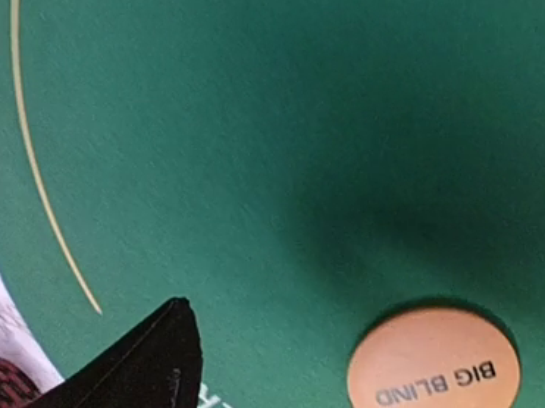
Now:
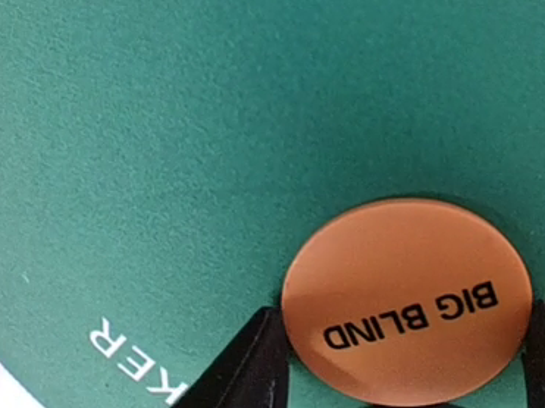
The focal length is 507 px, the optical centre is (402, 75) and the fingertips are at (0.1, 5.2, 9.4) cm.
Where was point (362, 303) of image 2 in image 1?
[402, 375]
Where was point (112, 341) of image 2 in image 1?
[206, 400]
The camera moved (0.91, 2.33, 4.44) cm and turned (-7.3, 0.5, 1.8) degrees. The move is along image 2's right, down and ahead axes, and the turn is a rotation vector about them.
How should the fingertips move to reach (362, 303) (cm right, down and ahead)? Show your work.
Same point in image 1: (402, 375)
Lens distortion: too large to triangulate
Depth by eye: about 8.9 cm
Right of the camera: about -0.8 cm
Down from the camera: about 4.3 cm
From the fingertips = (right, down, depth) - fingertips = (-0.8, 4.3, 8.9) - (0.1, 5.2, 9.4) = (-0.9, -0.9, -0.5) cm
Would the fingertips close on that exact spot? maybe
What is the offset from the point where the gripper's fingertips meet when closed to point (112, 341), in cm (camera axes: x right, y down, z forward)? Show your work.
Same point in image 1: (206, 400)
Lens distortion: too large to triangulate
Depth by eye: about 9.5 cm
Right of the camera: about -6.8 cm
Down from the camera: about 6.3 cm
From the fingertips = (right, down, depth) - fingertips = (-6.8, 6.3, 9.5) - (0.1, 5.2, 9.4) = (-6.9, 1.1, 0.1) cm
Would the fingertips close on that exact spot? no
